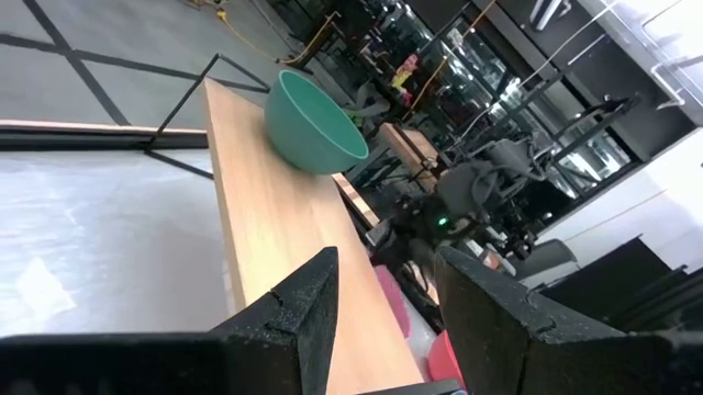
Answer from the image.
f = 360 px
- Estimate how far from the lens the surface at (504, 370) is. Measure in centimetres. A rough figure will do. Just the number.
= 7
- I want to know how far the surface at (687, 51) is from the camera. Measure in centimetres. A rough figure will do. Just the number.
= 317
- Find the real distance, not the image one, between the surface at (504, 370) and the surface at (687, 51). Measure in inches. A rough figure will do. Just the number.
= 177
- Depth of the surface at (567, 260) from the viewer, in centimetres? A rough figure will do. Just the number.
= 224
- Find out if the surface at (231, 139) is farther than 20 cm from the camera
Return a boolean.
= True
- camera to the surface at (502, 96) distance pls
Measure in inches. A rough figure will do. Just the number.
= 147
